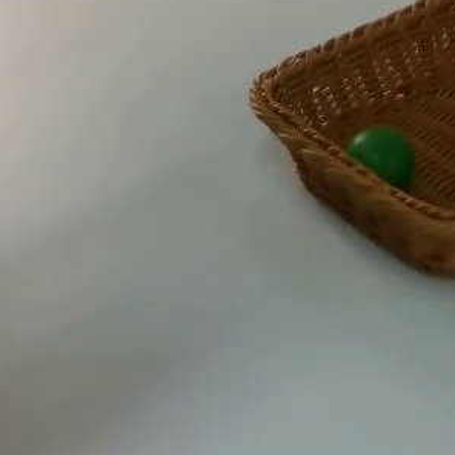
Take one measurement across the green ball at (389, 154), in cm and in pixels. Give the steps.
Actual size ≈ 3.8 cm
Endpoints: (360, 133), (412, 171)
Apparent size = √((412 − 360)² + (171 − 133)²) = 64 px
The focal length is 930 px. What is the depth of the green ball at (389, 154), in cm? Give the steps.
Distance from the camera = focal length × actual size ÷ apparent size = 930 × 3.8 ÷ 64 = 55.2 cm
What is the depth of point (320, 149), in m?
0.52
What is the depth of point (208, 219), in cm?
58.7
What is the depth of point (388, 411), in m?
0.48
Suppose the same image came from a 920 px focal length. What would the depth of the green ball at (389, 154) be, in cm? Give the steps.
Distance from the camera = focal length × actual size ÷ apparent size = 920 × 3.8 ÷ 64 = 54.6 cm
